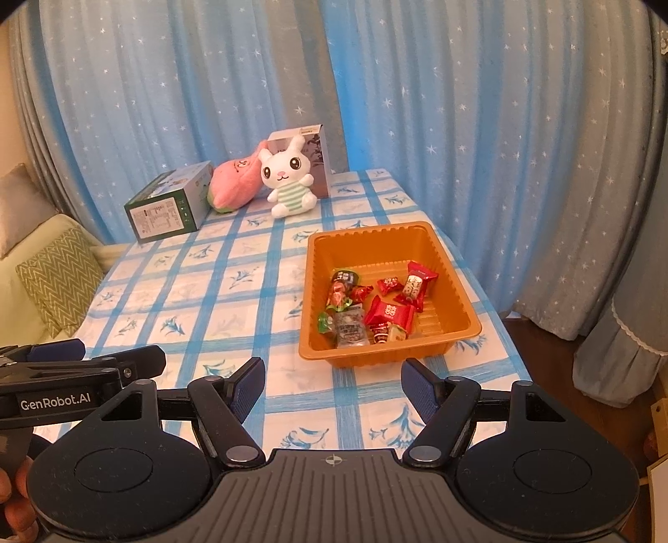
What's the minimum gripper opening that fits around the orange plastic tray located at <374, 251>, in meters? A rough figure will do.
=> It's about 0.22 m across.
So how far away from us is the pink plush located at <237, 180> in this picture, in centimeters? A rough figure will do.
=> It's about 78 cm away.
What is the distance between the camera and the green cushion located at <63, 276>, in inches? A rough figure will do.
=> Roughly 40 in from the viewpoint.
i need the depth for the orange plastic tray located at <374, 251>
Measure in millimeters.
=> 559 mm, roughly.
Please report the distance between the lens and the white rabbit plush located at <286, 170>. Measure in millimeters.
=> Estimated at 692 mm.
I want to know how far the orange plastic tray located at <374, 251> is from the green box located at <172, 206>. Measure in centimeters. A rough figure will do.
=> That's roughly 55 cm.
